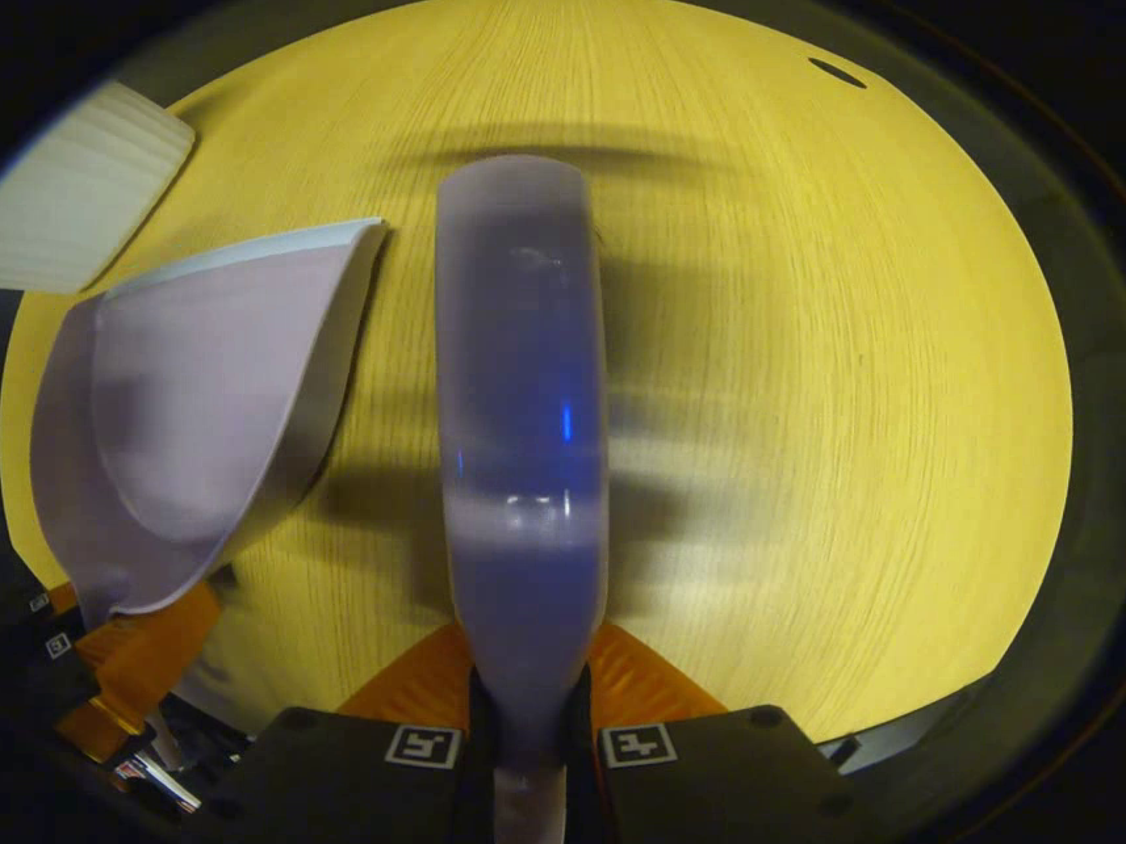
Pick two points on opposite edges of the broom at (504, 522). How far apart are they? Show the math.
Physical size ~ 3.5 cm
Opposite edges: (446, 524), (607, 520)
Size in pixels = sqrt((607 - 446)**2 + (524 - 520)**2) = 161 px
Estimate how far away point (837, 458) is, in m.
0.12
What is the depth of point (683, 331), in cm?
12.0
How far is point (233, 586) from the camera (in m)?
0.16
